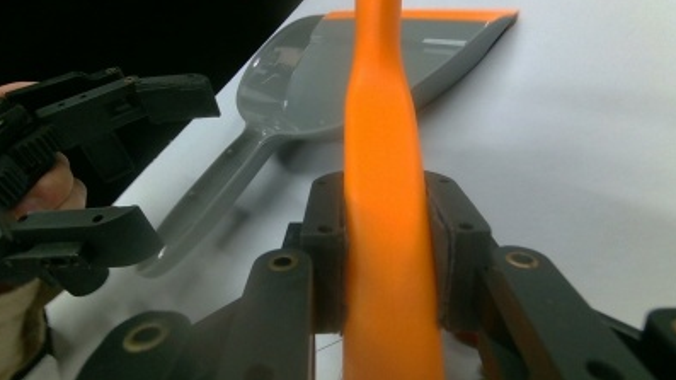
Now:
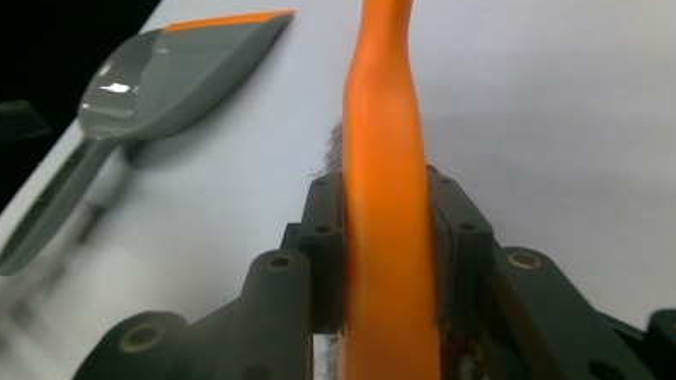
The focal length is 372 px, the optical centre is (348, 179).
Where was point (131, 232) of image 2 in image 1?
hidden
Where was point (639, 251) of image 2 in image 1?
out of view
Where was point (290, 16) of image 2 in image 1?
[515, 16]
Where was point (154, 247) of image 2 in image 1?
hidden
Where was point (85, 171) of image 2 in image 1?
[248, 169]
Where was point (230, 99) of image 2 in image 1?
[427, 110]
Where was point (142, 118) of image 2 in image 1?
[300, 113]
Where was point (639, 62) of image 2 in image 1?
out of view
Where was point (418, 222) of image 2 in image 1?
moved
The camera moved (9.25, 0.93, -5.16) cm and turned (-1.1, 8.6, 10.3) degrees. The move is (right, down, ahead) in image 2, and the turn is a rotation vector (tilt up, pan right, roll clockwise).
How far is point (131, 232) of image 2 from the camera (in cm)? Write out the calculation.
Match in image 1: hidden, so can't triangulate
Depth by eye ≈ 25.4 cm
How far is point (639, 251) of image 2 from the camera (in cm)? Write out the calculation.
Match in image 1: out of view, so can't triangulate
Depth by eye ≈ 12.1 cm
